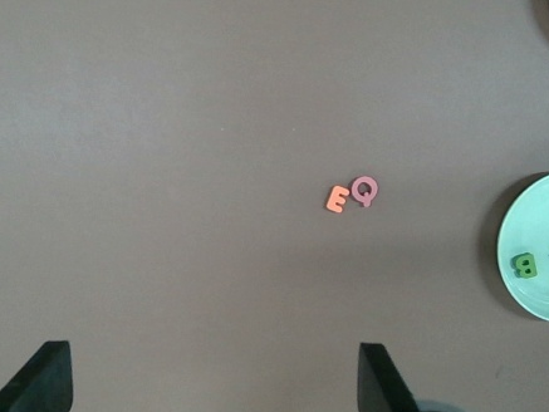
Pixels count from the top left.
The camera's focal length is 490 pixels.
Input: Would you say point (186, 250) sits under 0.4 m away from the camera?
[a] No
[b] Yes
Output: [a] No
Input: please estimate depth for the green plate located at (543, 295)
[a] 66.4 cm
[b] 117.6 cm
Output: [a] 66.4 cm
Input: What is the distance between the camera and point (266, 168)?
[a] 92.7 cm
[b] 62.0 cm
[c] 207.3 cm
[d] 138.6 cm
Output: [b] 62.0 cm
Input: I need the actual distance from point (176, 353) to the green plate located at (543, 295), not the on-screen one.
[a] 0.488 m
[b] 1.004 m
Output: [a] 0.488 m
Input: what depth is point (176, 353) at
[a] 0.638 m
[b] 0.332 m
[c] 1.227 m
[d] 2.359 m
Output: [a] 0.638 m
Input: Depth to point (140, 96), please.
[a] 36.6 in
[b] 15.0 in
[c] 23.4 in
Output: [c] 23.4 in
